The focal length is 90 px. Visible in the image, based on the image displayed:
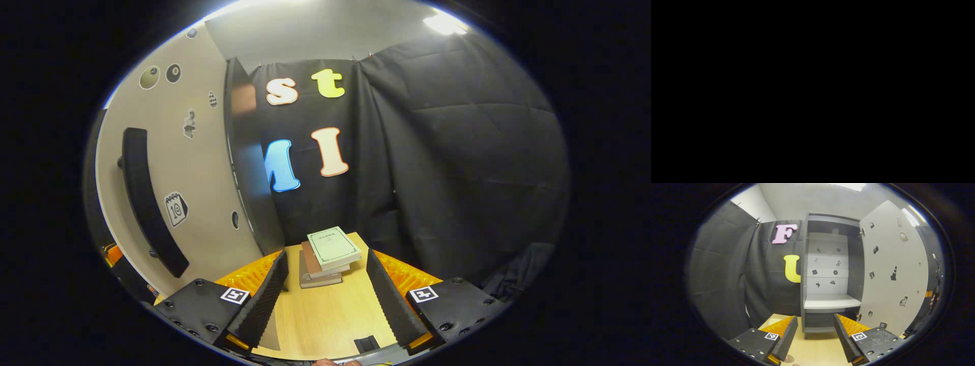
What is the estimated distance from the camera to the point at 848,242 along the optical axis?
0.700 metres

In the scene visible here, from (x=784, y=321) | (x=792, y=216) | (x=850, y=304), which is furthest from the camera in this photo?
(x=792, y=216)

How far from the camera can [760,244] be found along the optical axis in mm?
853

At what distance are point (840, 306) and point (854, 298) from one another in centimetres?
19.0

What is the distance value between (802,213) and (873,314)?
2.866 m

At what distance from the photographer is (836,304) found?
1.584ft

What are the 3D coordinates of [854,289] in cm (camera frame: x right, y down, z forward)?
(31.8, 13.3, 60.1)

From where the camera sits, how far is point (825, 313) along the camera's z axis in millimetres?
703

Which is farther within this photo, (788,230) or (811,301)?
(788,230)

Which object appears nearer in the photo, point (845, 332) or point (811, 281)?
point (845, 332)

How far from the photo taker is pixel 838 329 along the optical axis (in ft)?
0.327

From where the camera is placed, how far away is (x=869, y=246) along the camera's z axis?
15.21 inches

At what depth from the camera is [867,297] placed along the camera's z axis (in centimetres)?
39.6

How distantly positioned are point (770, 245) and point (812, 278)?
66.7cm

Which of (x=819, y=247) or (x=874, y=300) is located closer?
(x=874, y=300)

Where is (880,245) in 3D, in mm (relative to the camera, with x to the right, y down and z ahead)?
(315, -150, 285)

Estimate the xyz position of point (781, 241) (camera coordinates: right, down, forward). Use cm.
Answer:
(-38.3, -45.4, 90.8)

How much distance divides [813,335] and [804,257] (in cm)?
67.9

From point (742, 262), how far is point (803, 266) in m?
0.864

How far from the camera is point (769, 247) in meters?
0.873

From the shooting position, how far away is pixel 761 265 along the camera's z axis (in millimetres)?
846

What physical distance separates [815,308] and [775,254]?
2.528 feet

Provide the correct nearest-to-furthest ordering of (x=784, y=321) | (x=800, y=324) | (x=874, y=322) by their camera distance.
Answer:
(x=784, y=321)
(x=874, y=322)
(x=800, y=324)
